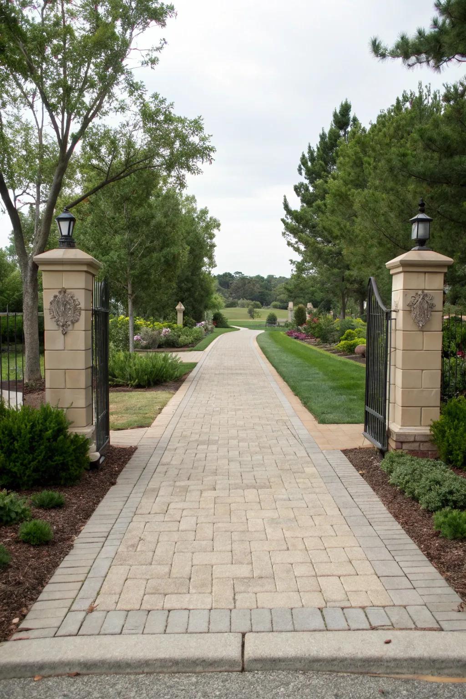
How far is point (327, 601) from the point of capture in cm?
346

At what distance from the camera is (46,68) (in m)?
12.1

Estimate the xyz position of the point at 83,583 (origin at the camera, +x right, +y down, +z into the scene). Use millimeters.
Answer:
(-989, 1541, 3746)

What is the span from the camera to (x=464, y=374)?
8031mm

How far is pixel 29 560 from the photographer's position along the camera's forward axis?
404cm

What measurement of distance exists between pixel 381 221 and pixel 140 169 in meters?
7.03

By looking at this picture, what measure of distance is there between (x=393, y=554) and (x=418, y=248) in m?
3.60

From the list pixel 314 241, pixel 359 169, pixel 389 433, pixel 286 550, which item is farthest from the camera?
pixel 314 241

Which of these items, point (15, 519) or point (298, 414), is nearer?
point (15, 519)

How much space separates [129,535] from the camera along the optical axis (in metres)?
4.54

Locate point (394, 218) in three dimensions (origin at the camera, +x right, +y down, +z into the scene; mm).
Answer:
(2992, -2428, 10508)

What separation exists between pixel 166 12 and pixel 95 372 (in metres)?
9.68

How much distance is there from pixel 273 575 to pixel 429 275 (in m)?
3.87

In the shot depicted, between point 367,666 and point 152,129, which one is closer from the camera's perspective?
point 367,666

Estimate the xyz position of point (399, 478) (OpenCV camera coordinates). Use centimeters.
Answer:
(167, 130, 570)

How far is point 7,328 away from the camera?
7.00m

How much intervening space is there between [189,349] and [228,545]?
2192cm

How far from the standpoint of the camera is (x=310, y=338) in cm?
3419

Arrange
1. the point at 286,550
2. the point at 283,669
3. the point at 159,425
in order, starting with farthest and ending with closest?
the point at 159,425 > the point at 286,550 > the point at 283,669

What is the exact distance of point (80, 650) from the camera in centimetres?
298

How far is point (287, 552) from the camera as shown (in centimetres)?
419

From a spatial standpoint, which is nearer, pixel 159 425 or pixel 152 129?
pixel 159 425

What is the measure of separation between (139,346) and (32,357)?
432 inches
